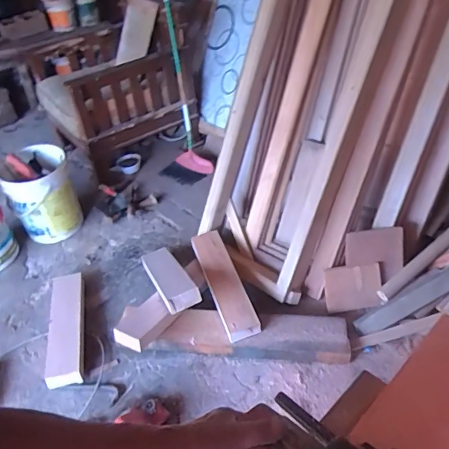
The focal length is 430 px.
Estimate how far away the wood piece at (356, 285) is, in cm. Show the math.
Opposite edges: (324, 286), (381, 286)
True size ≈ 21.3 cm
Size in pixels = 381 - 324 = 57 px
Distance = focal length · true size / size in pixels = 430 · 21.3 / 57 = 160.7 cm
